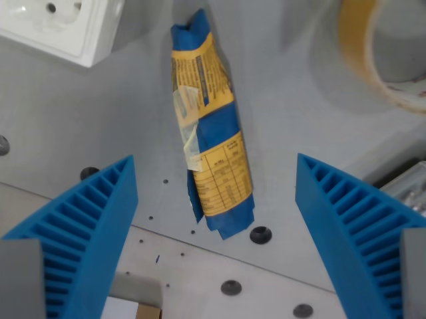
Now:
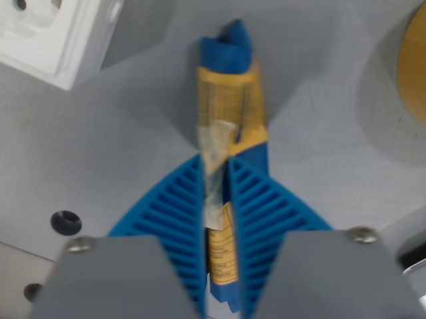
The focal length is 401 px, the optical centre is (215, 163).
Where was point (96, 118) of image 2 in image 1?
[110, 91]
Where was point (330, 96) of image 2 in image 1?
[288, 61]
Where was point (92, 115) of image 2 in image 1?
[107, 88]
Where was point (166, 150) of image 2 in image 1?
[165, 113]
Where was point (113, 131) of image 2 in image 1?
[124, 100]
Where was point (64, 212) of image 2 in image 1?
[89, 169]
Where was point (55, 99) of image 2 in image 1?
[79, 78]
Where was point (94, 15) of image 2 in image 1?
[104, 12]
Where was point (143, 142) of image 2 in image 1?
[147, 107]
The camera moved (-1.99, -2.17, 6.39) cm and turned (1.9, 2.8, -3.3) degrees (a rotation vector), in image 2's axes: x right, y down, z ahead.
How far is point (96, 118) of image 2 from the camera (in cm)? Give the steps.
Match in image 1: (110, 91)
Lens distortion: small
Without the rotation = (110, 91) rotated by (-1.9, -2.8, 3.3) degrees = (93, 97)
Disparity in y = 97 - 118 = -21 px
Pixels from centre = 97 - 163 = -66 px
Depth = (focal length * move down - pixels from centre * move ahead) / disparity = (401 * (-2.17) - (-66) * 6.39) / (-21) = (-870.17 - (-421.74)) / (-21) = -448.43 / (-21) = 21.4 cm
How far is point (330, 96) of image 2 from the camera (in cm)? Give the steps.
Match in image 1: (288, 61)
Lens distortion: small
Without the rotation = (288, 61) rotated by (-1.9, -2.8, 3.3) degrees = (273, 80)
Disparity in x = 273 - 330 = -57 px
Pixels from centre = 273 - 215 = 58 px
Depth = (focal length * move right - pixels from centre * move ahead) / disparity = (401 * (-1.99) - 58 * 6.39) / (-57) = (-797.99 - 370.62) / (-57) = -1168.61 / (-57) = 20.5 cm
